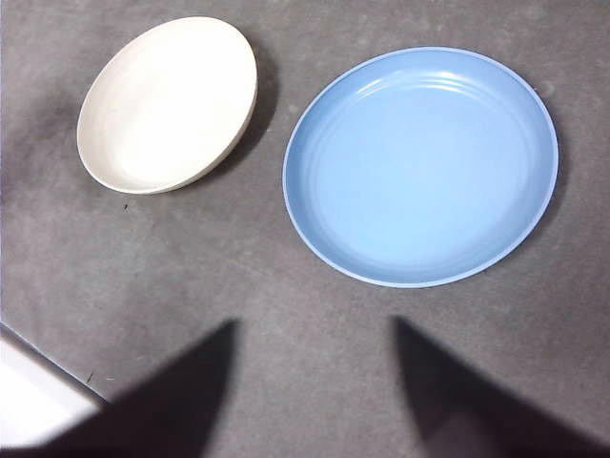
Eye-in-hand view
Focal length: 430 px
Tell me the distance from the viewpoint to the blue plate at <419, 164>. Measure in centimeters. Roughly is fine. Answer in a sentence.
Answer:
The distance between the lens and the blue plate at <419, 164> is 34 cm.
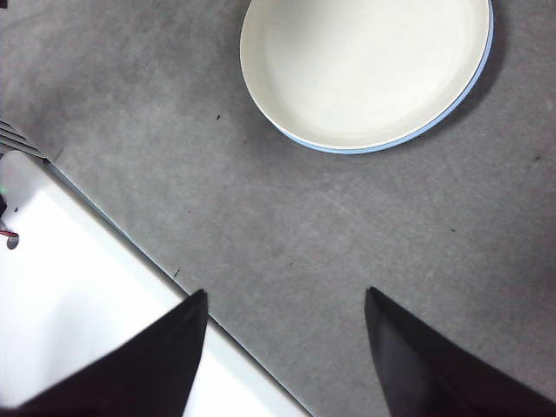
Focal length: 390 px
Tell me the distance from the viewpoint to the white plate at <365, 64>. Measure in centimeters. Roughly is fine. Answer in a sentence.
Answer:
The distance between the lens and the white plate at <365, 64> is 34 cm.
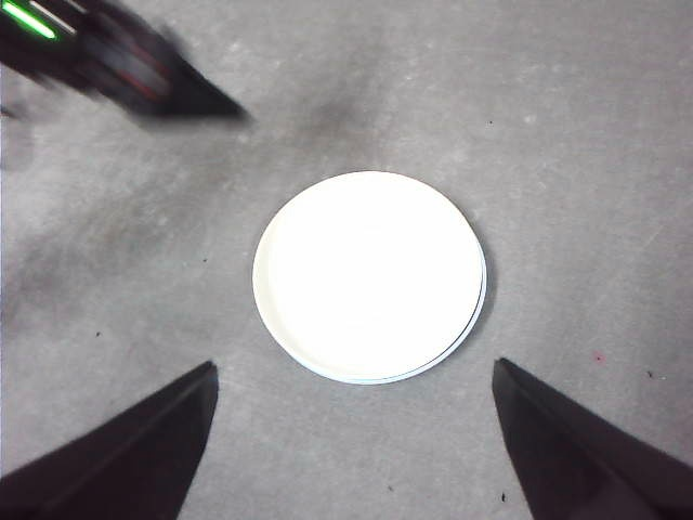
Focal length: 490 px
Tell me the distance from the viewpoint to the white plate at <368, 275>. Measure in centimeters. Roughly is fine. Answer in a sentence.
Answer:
The distance between the lens and the white plate at <368, 275> is 46 cm.
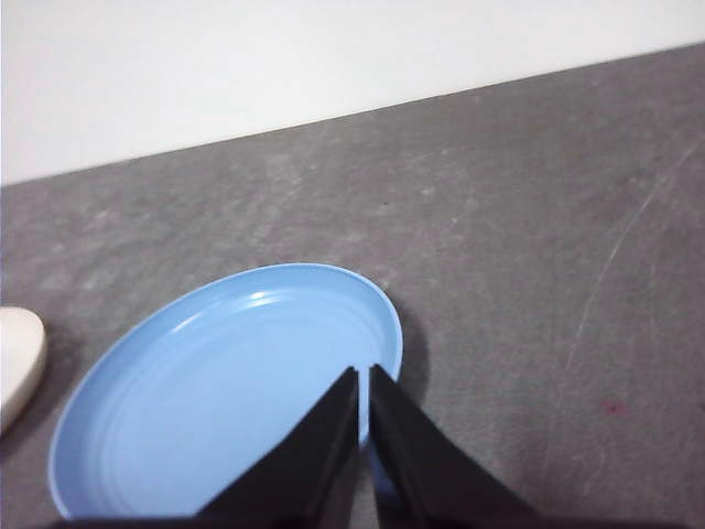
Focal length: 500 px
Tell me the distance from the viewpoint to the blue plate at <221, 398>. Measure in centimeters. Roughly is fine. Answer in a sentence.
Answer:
The distance between the lens and the blue plate at <221, 398> is 30 cm.
